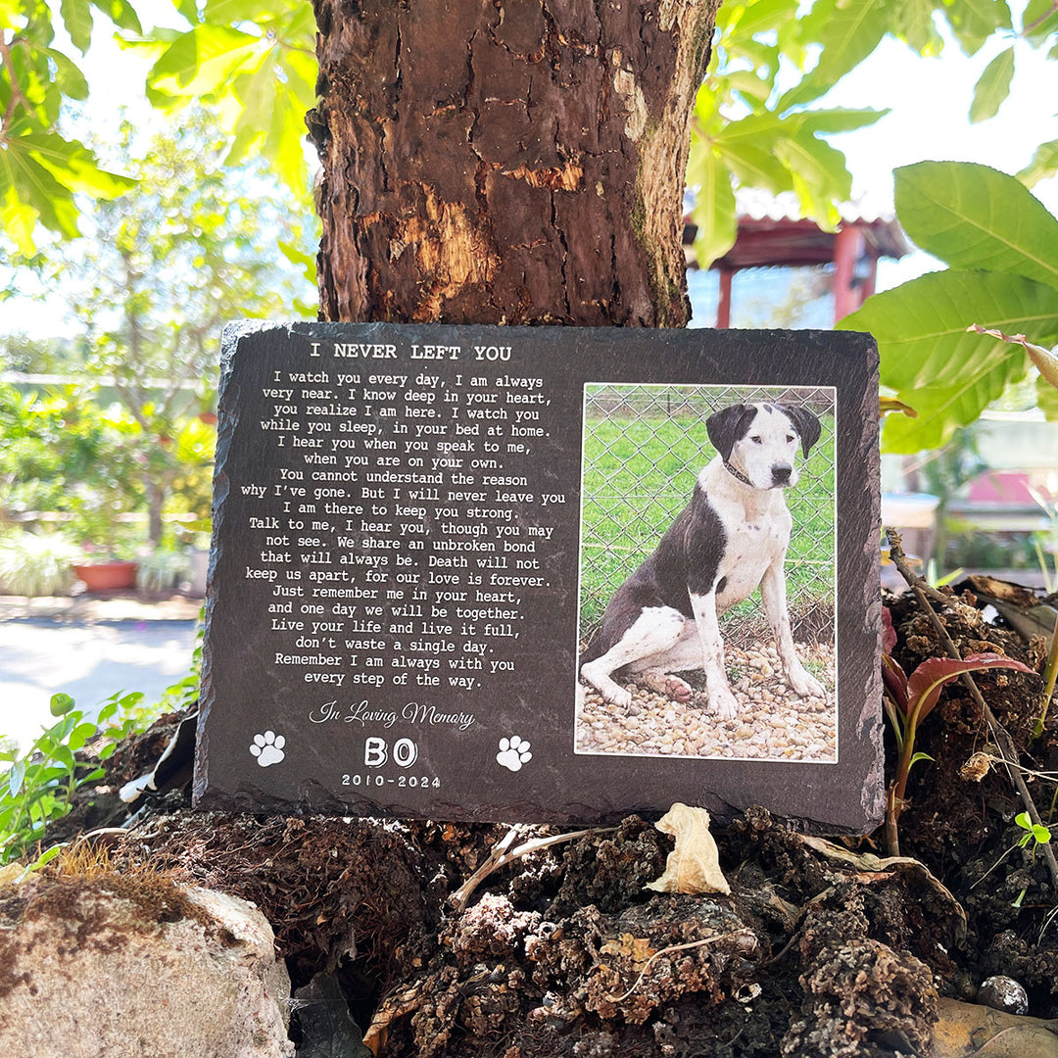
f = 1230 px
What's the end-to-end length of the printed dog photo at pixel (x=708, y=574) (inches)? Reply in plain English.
The maximum extent of the printed dog photo at pixel (x=708, y=574) is roughly 5.4 in.

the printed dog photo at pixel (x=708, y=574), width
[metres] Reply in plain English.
The printed dog photo at pixel (x=708, y=574) has a width of 0.094 m.

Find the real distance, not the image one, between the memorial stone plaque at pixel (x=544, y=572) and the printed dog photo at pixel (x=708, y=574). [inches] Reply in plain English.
The memorial stone plaque at pixel (x=544, y=572) and the printed dog photo at pixel (x=708, y=574) sit about 2.4 in from each other.

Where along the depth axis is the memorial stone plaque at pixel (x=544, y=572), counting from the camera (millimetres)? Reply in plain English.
The camera sees the memorial stone plaque at pixel (x=544, y=572) at a depth of 456 mm.

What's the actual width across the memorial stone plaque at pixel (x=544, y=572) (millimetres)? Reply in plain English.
Width-wise, the memorial stone plaque at pixel (x=544, y=572) comes in at 248 mm.

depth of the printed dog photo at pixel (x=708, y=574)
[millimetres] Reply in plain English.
The camera is separated from the printed dog photo at pixel (x=708, y=574) by 462 mm.

